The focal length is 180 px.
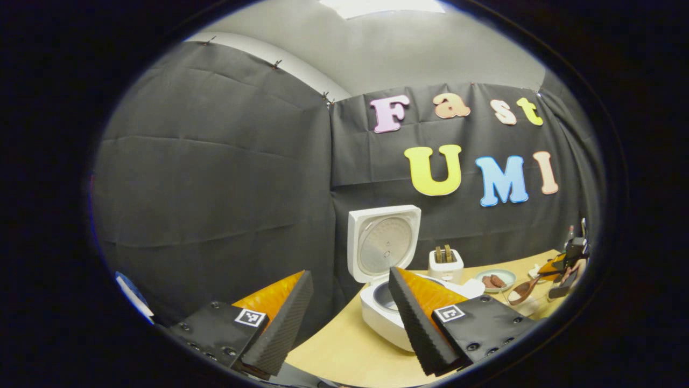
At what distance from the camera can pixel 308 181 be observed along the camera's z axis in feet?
3.459

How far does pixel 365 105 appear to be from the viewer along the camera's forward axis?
4.025ft

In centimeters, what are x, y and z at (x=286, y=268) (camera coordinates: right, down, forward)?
(-31.1, 43.6, 79.8)

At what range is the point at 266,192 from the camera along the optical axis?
0.774 meters

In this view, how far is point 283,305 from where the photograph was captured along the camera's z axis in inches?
3.38

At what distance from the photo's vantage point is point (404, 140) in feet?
3.425

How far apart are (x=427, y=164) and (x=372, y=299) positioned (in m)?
0.879

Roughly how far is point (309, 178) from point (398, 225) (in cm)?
72.1

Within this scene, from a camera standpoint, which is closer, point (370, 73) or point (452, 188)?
point (452, 188)

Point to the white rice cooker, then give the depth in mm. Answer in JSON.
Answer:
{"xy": [385, 315], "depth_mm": 336}

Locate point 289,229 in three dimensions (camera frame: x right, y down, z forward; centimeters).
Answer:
(-30.0, 20.2, 86.8)

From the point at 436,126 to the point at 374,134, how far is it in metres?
0.449

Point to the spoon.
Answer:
[521,292]

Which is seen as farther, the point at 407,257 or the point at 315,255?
the point at 315,255

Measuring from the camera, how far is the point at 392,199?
1029mm

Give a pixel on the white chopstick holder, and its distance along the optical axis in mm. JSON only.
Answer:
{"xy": [445, 265], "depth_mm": 550}

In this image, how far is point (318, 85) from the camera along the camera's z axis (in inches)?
85.95

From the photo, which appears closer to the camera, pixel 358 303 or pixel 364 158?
pixel 358 303

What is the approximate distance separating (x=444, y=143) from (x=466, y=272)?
87.6 cm

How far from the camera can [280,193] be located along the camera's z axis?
85.4 cm
